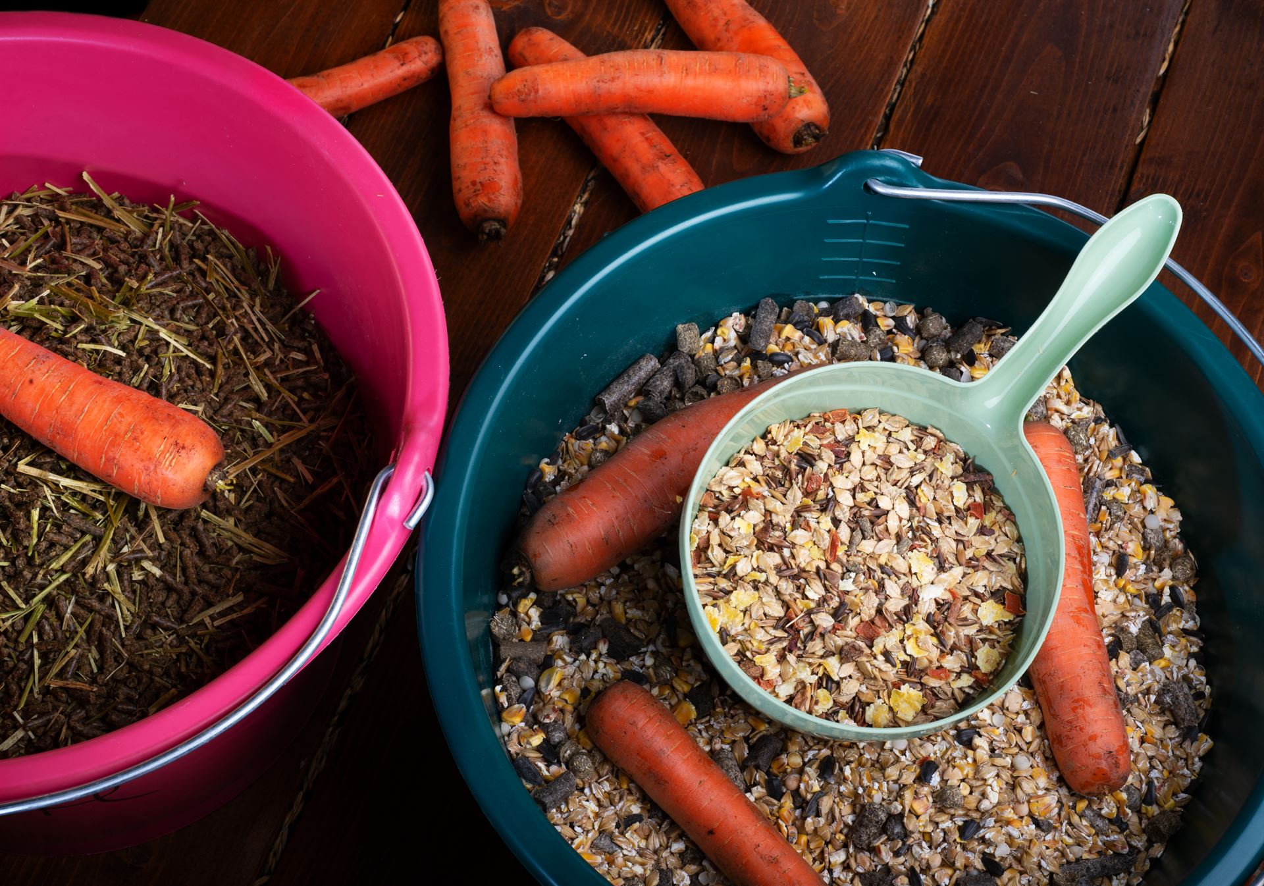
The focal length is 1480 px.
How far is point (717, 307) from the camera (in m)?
0.636
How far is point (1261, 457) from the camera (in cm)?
55.0
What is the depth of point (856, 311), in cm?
63.2
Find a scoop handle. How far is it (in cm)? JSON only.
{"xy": [1082, 305], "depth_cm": 52.9}
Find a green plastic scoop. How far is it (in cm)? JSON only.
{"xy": [968, 430], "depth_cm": 56.8}
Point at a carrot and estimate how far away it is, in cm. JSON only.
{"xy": [1076, 645], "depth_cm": 56.1}
